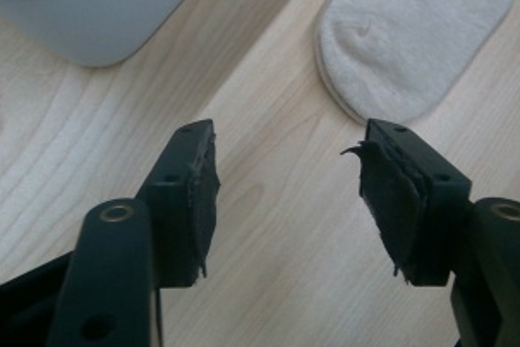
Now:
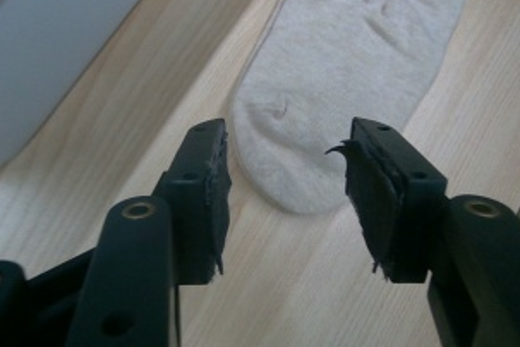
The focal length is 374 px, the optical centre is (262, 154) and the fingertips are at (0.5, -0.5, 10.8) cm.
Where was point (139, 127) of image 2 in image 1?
[235, 41]
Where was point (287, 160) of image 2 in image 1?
[364, 77]
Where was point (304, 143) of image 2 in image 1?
[383, 59]
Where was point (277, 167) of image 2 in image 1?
[357, 79]
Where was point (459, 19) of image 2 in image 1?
out of view
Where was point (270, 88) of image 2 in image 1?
[355, 10]
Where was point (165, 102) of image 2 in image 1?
[259, 20]
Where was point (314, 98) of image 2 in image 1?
[394, 21]
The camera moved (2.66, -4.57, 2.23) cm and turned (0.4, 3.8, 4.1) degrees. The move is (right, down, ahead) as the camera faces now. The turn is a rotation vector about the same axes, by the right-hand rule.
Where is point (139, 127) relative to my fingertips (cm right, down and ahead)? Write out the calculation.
Match in image 1: (235, 41)
Lens distortion: small
Corrected for the turn = (235, 41) rotated by (-0.4, -3.8, -4.1) degrees = (202, 46)
Shift in y = 46 − 127 = -81 px
Pixels from centre = 46 − 154 = -108 px
Depth = (focal length × move down − pixels from centre × move ahead) ÷ shift = (374 × (-4.57) − (-108) × 2.23) ÷ (-81) = (-1709.18 − (-240.84)) ÷ (-81) = -1468.34 ÷ (-81) = 18.1 cm
Right of the camera = (x − centre x) × depth ÷ focal length = (139 − 262) × 18.1 ÷ 374 = -6.0 cm
Down from the camera = (y − centre y) × depth ÷ focal length = (127 − 154) × 18.1 ÷ 374 = -1.3 cm
Offset = (right, down, depth) − fingertips = (-6.0, -1.3, 18.1) − (0.5, -0.5, 10.8) = (-6.5, -0.8, 7.3) cm
Between the fingers? no
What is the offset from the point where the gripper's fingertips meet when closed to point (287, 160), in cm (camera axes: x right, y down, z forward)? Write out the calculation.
Match in image 1: (364, 77)
Lens distortion: small
Corrected for the turn = (364, 77) rotated by (-0.4, -3.8, -4.1) degrees = (332, 75)
Shift in y = 75 − 160 = -85 px
Pixels from centre = 75 − 154 = -79 px
Depth = (focal length × move down − pixels from centre × move ahead) ÷ shift = (374 × (-4.57) − (-79) × 2.23) ÷ (-85) = (-1709.18 − (-176.17)) ÷ (-85) = -1533.01 ÷ (-85) = 18.0 cm
Right of the camera = (x − centre x) × depth ÷ focal length = (287 − 262) × 18.0 ÷ 374 = 1.2 cm
Down from the camera = (y − centre y) × depth ÷ focal length = (160 − 154) × 18.0 ÷ 374 = 0.3 cm
Offset = (right, down, depth) − fingertips = (1.2, 0.3, 18.0) − (0.5, -0.5, 10.8) = (0.7, 0.8, 7.2) cm
Between the fingers? no
